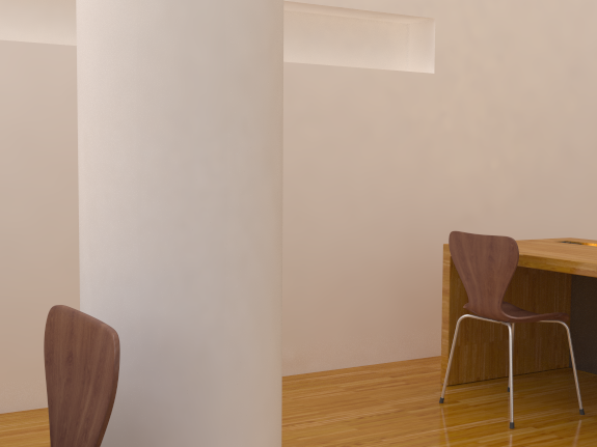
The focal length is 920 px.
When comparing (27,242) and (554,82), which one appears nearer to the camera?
(27,242)

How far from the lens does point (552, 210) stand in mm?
4840

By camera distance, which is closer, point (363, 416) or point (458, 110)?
point (363, 416)

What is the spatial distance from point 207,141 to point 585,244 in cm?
265

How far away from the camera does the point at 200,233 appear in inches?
70.6

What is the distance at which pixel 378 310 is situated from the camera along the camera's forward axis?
4.32m

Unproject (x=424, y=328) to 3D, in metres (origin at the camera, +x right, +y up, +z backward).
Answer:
(0.61, -0.51, -4.46)

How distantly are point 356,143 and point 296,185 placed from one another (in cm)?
37

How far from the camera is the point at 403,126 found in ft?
14.2

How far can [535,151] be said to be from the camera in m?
4.75

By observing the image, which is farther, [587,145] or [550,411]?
[587,145]

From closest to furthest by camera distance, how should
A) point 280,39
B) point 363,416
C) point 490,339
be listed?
point 280,39 → point 363,416 → point 490,339

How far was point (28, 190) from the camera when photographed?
11.5 ft

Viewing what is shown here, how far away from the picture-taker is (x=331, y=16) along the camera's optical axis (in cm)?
435

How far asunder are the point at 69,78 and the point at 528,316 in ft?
6.37

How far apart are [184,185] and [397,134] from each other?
8.67 feet

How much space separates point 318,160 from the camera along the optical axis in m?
4.11

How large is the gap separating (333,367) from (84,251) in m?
2.48

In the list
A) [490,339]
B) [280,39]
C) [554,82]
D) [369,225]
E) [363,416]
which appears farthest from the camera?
[554,82]

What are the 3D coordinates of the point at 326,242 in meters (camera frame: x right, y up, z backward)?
(0.13, -0.08, -4.16)

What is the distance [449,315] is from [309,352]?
0.68 m

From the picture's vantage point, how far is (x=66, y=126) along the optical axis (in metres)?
3.56

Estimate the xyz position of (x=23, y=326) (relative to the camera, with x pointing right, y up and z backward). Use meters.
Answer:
(-1.03, -0.39, -3.52)
